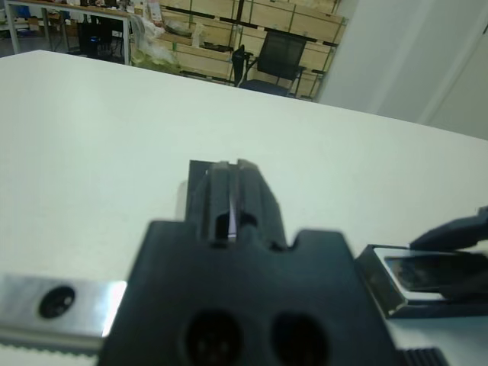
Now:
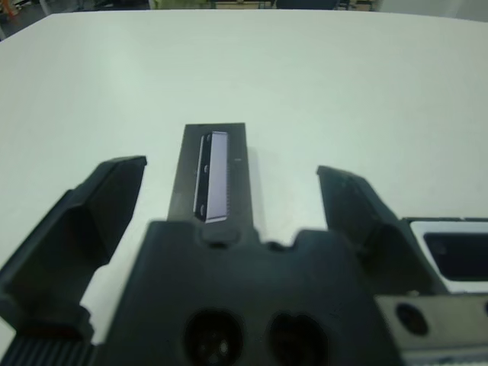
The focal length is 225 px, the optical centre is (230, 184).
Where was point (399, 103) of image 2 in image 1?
[347, 168]
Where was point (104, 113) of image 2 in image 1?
[101, 143]
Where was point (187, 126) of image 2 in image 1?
[191, 161]
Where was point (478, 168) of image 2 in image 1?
[410, 218]
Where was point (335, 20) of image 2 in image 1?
[293, 106]
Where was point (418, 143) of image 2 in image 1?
[365, 197]
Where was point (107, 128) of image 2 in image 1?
[106, 155]
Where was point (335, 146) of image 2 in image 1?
[307, 193]
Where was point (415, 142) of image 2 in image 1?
[363, 196]
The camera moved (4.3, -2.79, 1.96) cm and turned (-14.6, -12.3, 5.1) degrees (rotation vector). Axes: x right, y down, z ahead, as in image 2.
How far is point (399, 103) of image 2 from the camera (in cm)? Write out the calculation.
Same point in image 1: (347, 168)
Lens distortion: small
Without the rotation = (347, 168) rotated by (14.6, 12.3, -5.1) degrees = (423, 85)
Parallax in x = 423 - 399 = 24 px
Pixels from centre = 423 - 230 = 193 px
Depth = (focal length * move right - pixels from centre * move ahead) / parallax = (225 * 4.3 - 193 * 1.96) / 24 = (967.5 - 378.28) / 24 = 589.22 / 24 = 24.6 cm
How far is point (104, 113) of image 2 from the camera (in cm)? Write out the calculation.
Same point in image 1: (101, 143)
Lens distortion: small
Without the rotation = (101, 143) rotated by (14.6, 12.3, -5.1) degrees = (147, 96)
Parallax in x = 147 - 104 = 43 px
Pixels from centre = 147 - 230 = -83 px
Depth = (focal length * move right - pixels from centre * move ahead) / parallax = (225 * 4.3 - (-83) * 1.96) / 43 = (967.5 - (-162.68)) / 43 = 1130.18 / 43 = 26.3 cm
